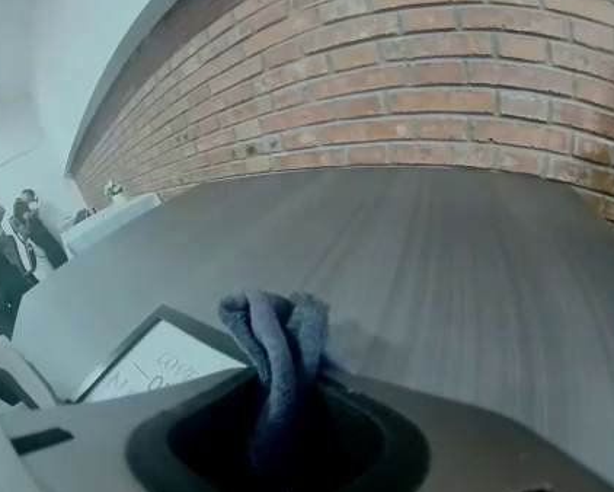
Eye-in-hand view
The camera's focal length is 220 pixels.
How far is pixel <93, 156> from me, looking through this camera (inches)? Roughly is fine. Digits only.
57

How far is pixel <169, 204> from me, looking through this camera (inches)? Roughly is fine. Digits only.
27

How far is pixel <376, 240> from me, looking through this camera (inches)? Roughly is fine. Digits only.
10

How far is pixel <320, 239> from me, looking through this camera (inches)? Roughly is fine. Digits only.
11

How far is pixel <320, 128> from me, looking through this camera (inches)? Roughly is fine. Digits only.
22

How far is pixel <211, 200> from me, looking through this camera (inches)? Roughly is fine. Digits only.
23

